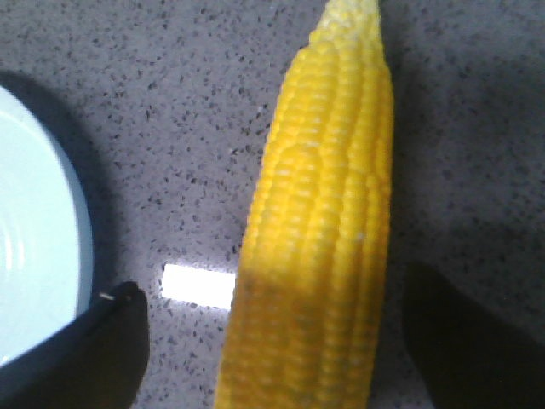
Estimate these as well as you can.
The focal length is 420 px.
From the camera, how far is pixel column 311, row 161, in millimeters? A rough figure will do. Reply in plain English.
The camera sees pixel column 311, row 161 at a depth of 127 mm.
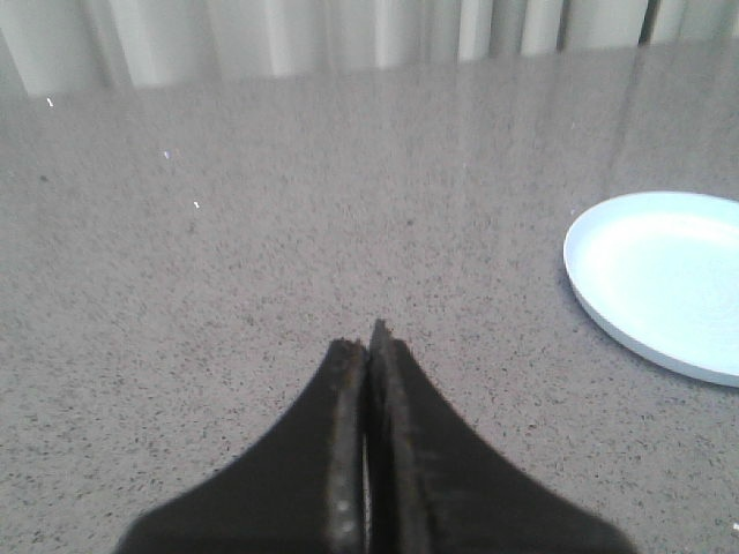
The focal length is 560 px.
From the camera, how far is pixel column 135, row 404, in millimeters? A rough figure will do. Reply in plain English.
The camera sees pixel column 135, row 404 at a depth of 336 mm.
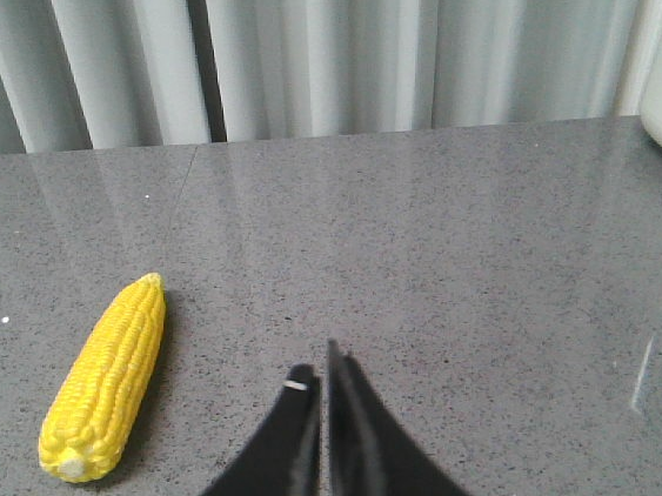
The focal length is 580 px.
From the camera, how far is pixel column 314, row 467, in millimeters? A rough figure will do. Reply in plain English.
The camera sees pixel column 314, row 467 at a depth of 83 mm.
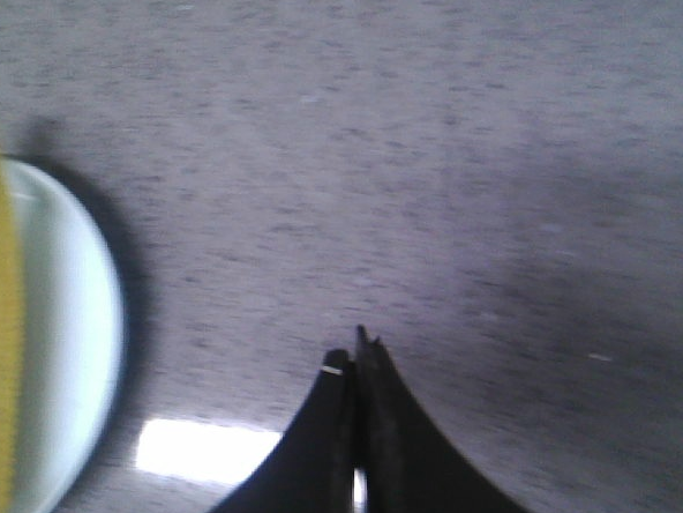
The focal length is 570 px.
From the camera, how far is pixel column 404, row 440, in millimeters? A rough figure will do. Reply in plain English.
The camera sees pixel column 404, row 440 at a depth of 80 mm.
